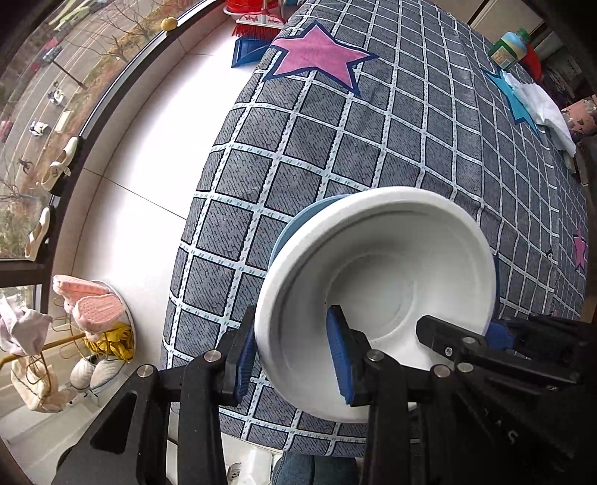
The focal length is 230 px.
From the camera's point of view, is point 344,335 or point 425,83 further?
point 425,83

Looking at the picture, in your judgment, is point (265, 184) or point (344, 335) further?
point (265, 184)

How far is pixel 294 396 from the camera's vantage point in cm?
9.8

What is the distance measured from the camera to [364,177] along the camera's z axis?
7.08 inches

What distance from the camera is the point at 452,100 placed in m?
0.18

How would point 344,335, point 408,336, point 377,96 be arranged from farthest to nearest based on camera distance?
1. point 377,96
2. point 408,336
3. point 344,335

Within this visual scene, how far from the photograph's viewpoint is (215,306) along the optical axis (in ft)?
0.57

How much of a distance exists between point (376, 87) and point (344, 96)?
43mm

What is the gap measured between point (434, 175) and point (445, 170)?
0.02 meters

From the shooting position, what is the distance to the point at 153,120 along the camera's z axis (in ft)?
2.58

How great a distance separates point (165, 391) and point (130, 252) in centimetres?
95.7

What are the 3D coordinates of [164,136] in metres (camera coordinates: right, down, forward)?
(-0.561, -0.507, 0.789)

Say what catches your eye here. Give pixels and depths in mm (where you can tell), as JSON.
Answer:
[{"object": "white bowl", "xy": [373, 269], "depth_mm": 131}, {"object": "cloth", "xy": [336, 131], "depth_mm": 176}, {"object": "blue plate", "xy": [299, 224]}]

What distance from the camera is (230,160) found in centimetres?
17.2

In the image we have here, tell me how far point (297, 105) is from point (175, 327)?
0.22m

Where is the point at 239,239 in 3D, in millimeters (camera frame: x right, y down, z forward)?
(-41, -11, 173)

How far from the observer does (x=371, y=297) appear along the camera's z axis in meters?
0.14

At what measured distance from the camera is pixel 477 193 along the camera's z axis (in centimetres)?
17.8
